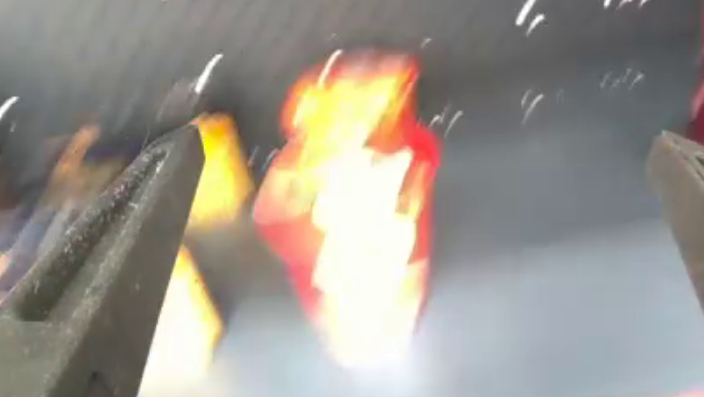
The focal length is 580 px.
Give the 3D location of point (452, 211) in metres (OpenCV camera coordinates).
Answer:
(0.077, 0.010, 0.440)

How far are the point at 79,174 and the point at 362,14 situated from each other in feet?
0.849

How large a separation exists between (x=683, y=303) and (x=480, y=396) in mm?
138

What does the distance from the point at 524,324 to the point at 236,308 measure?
190 millimetres

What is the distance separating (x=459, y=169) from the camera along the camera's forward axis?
48.5cm

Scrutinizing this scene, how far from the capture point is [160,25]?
44.4 cm

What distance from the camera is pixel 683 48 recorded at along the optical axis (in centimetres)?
50.4

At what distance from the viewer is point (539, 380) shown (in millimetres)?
311

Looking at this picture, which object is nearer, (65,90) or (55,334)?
(55,334)

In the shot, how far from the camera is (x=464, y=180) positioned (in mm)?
472

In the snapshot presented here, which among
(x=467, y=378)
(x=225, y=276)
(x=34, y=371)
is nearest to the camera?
(x=34, y=371)

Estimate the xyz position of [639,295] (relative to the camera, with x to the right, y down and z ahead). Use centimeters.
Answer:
(17.7, 6.0, 34.5)

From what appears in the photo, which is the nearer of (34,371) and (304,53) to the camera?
(34,371)

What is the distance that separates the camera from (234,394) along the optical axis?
34.1 centimetres

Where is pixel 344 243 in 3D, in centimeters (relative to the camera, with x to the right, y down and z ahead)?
(-0.3, 2.3, 30.2)

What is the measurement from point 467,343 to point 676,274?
0.465 feet

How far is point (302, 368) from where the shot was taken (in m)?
0.347

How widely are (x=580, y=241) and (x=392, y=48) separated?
0.708ft

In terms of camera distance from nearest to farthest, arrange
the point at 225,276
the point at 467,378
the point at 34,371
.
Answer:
the point at 34,371
the point at 467,378
the point at 225,276

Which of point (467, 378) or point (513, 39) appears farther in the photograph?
point (513, 39)

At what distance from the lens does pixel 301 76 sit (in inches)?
18.97

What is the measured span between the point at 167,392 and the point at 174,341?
3.2 centimetres

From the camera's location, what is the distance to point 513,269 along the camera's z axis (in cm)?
38.1
